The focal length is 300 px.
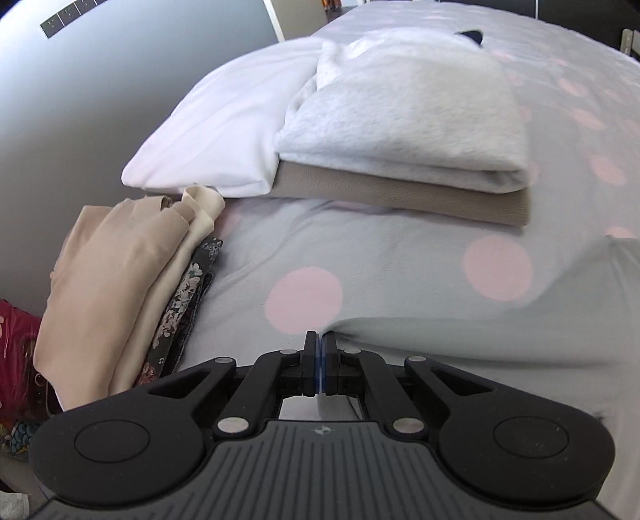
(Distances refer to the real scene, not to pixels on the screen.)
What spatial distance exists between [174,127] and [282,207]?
21.3 cm

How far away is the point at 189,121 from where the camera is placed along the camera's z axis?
1.148 ft

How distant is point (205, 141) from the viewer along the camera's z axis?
32.2 centimetres

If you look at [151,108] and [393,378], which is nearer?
[393,378]

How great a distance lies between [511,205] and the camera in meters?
0.233

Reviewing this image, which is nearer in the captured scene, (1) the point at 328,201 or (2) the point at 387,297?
(2) the point at 387,297

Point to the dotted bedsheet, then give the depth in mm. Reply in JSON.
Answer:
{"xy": [380, 248], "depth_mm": 279}

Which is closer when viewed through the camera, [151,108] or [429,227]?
[429,227]

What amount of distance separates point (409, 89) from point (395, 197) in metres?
0.108

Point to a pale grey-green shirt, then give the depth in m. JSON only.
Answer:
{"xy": [500, 360], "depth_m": 0.187}

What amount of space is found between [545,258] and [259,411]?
0.940 feet

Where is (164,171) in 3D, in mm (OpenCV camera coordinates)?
(-206, -124, 343)

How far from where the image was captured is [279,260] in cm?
30.1

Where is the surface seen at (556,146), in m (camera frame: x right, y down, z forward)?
(0.332, -0.168, 0.298)

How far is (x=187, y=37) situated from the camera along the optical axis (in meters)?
1.024

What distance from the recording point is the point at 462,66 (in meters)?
0.250

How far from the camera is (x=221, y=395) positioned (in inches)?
3.12

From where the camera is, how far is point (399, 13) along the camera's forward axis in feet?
2.405

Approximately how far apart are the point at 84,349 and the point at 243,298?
16.9cm
